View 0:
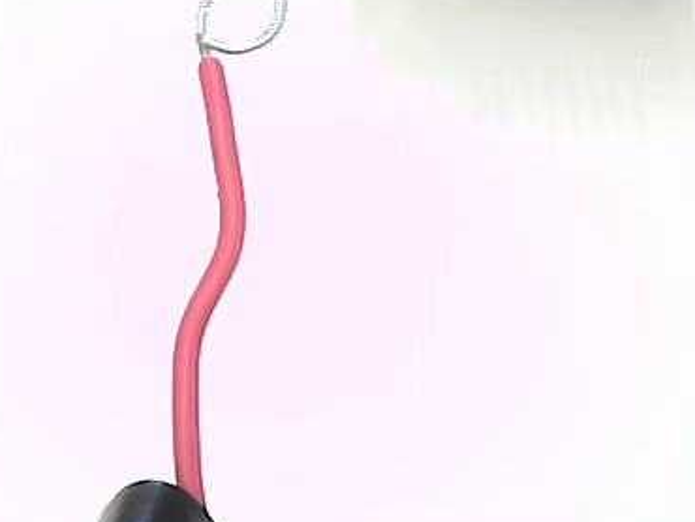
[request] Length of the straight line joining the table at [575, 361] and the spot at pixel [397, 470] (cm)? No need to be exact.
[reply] about 5 centimetres
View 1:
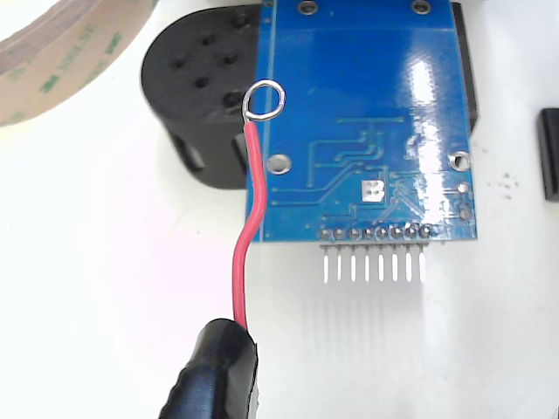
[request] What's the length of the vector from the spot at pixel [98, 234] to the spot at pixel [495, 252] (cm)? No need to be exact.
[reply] about 21 centimetres
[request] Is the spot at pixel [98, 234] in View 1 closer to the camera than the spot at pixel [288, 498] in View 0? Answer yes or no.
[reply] no
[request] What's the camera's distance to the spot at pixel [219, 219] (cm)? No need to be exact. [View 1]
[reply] about 31 centimetres
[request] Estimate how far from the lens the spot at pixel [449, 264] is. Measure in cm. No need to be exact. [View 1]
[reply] about 29 centimetres
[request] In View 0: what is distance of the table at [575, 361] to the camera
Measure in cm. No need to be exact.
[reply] about 28 centimetres
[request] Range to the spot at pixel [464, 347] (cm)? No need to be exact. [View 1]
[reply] about 27 centimetres
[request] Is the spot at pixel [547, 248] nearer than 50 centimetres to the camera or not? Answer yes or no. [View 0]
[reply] yes
